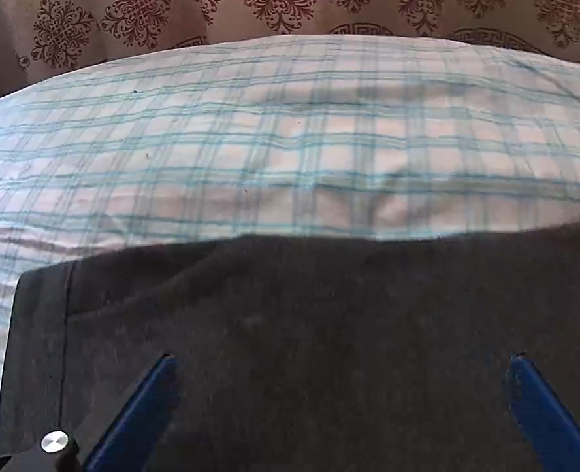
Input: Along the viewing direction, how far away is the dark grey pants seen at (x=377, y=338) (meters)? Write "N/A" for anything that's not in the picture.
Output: 0.160 meters
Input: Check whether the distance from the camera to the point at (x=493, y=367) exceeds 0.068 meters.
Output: Yes
